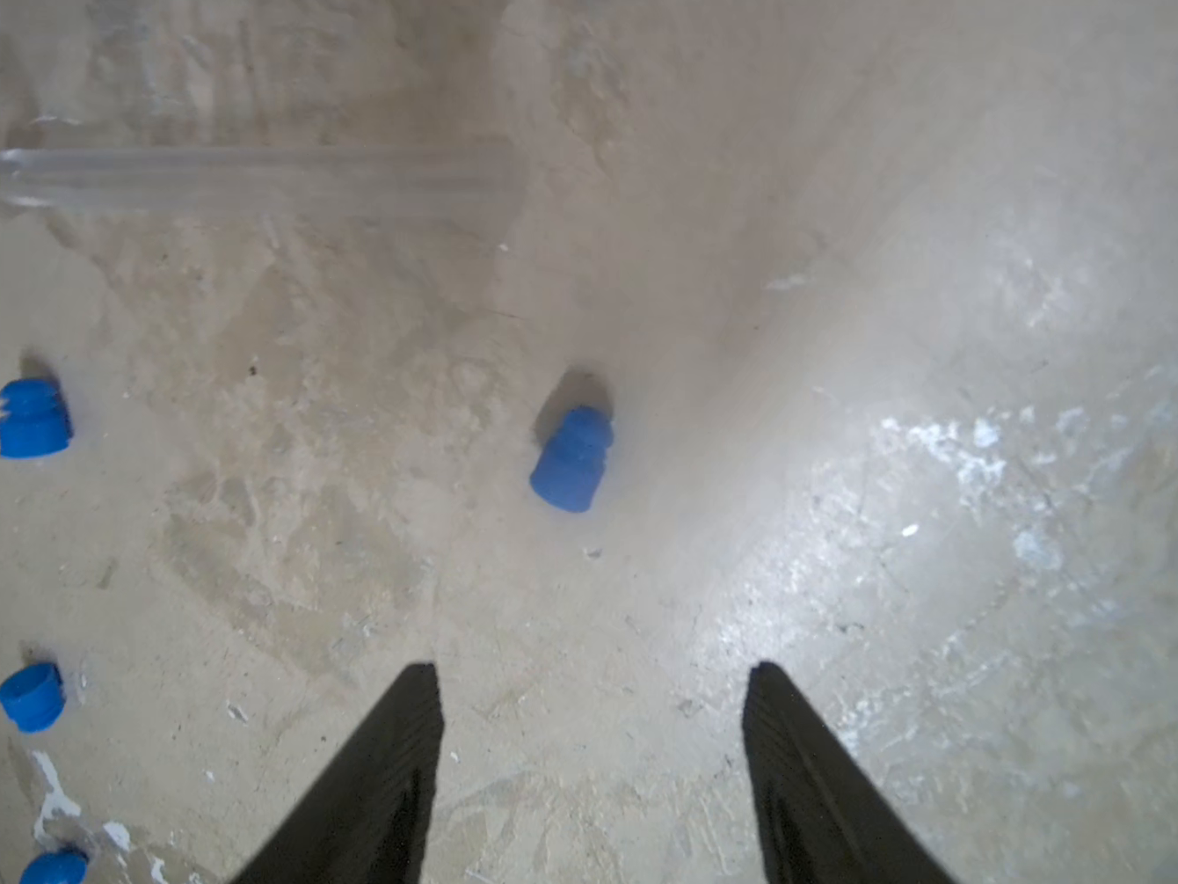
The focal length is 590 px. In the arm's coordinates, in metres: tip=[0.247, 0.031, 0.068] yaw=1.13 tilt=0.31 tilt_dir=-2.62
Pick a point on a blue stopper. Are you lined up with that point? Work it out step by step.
Blue stopper: pixel (565, 480)
Where the gripper would land: (651, 508)
Offset right in the image: about -0.017 m
Offset up in the image: about 0.013 m
Image right, in the arm's axes = (cos(yaw), sin(yaw)) = (cos(1.13), sin(1.13)) = (0.427, 0.904)
Image up, in the arm's axes = (-sin(yaw), cos(yaw)) = (-0.904, 0.427)
Move = offset right * image right + offset up * image up = -0.017 * (0.427, 0.904) + 0.013 * (-0.904, 0.427) = (-0.019, -0.010) m
Target = tip + move = (0.247, 0.031) + (-0.019, -0.010) = (0.228, 0.021) m
Distance to move = sqrt((-0.019)^2 + (-0.010)^2) = 0.021 m
Lined up (within 0.02 m)? 0.021 >= 0.02, so no
